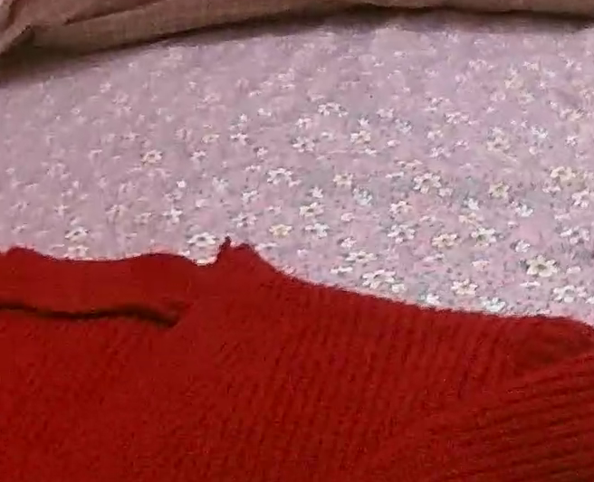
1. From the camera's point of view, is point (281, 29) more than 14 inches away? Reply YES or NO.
YES
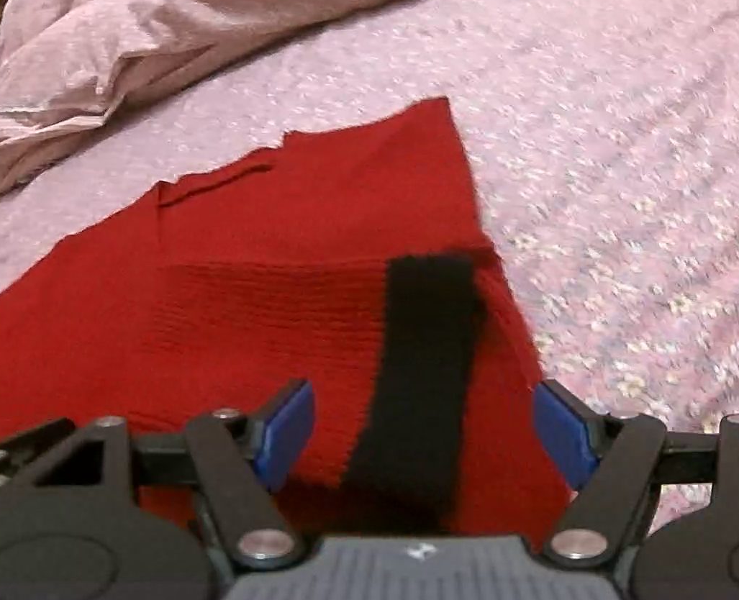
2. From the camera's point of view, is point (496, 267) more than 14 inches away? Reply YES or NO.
NO
